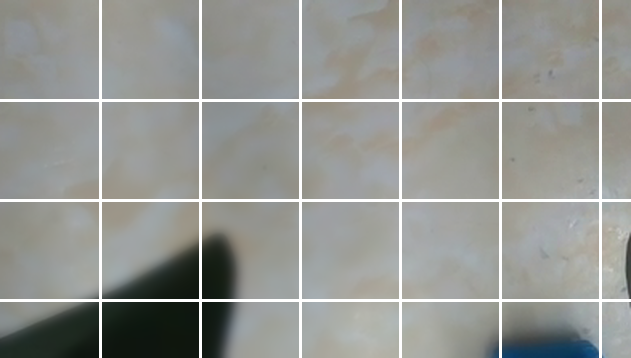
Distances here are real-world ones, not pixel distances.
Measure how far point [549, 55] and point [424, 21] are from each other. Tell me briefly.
About 6.3 centimetres.
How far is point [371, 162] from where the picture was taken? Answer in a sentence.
It's 32.9 centimetres away.
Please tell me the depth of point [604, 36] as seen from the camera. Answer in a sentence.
I'd say 31.6 centimetres.
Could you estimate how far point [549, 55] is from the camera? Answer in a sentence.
I'd estimate 31.8 centimetres.
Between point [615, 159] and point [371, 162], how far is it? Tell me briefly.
Looks like 12.0 centimetres.
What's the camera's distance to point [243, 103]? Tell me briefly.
Close to 32.8 centimetres.
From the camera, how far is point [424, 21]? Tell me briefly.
Looks like 32.0 centimetres.
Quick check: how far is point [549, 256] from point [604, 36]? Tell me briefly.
Somewhere around 11.1 centimetres.
